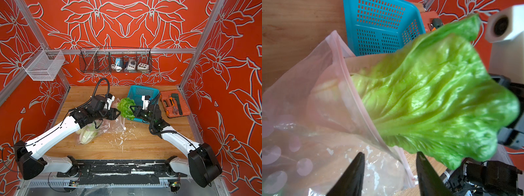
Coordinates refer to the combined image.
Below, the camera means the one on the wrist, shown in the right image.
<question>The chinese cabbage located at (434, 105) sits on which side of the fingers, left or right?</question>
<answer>Right.</answer>
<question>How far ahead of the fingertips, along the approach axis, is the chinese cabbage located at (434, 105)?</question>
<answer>About 0.009 m.</answer>
